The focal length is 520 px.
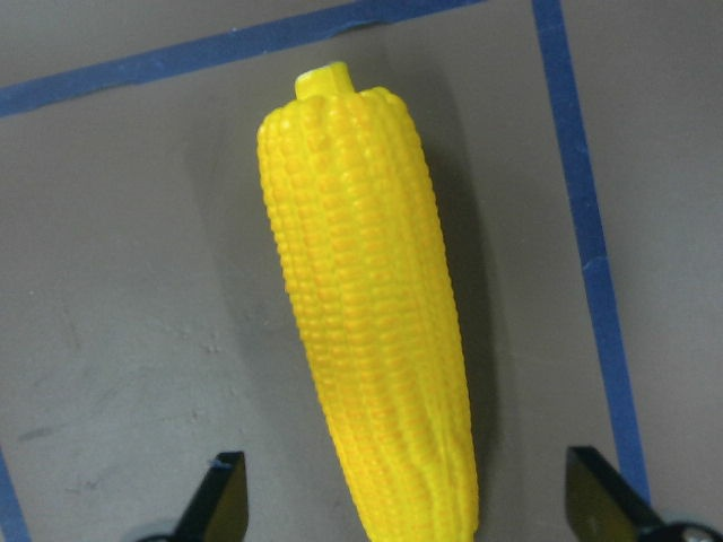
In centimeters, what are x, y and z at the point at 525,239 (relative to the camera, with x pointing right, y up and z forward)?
(5.9, 1.2, 19.0)

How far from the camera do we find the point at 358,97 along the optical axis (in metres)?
0.145

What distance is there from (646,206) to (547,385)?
0.246 feet

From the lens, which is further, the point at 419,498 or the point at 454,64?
the point at 454,64

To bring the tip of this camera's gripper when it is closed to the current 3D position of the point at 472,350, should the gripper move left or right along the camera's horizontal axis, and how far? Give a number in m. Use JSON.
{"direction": "right", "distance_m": 0.029}

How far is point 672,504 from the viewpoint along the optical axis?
0.207 metres

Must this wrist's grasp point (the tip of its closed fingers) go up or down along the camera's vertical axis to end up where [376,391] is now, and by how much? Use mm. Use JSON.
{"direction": "up", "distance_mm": 23}

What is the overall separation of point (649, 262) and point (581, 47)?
3.17 inches

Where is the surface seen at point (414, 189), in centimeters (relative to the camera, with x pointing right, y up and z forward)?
(1.5, 2.4, 15.0)

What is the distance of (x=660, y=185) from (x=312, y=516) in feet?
0.591

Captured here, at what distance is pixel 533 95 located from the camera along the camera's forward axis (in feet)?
0.600

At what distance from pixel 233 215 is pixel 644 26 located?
6.20 inches

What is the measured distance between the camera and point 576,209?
0.621 feet

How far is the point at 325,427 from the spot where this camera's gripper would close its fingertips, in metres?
0.047

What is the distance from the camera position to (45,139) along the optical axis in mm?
182

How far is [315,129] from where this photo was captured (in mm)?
142

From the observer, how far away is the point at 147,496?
7.96 inches

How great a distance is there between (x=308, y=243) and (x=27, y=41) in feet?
0.413

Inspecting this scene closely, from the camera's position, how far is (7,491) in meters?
0.201

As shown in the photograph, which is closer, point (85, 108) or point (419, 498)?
point (419, 498)

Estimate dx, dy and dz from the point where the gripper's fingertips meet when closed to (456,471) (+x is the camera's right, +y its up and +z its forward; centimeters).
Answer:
(1.7, -0.5, 0.4)

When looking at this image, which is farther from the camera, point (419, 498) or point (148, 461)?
point (148, 461)

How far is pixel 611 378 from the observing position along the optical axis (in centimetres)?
19.9

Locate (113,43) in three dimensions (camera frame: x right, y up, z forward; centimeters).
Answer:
(-8.5, 7.8, 17.8)

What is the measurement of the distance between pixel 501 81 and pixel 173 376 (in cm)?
15.9
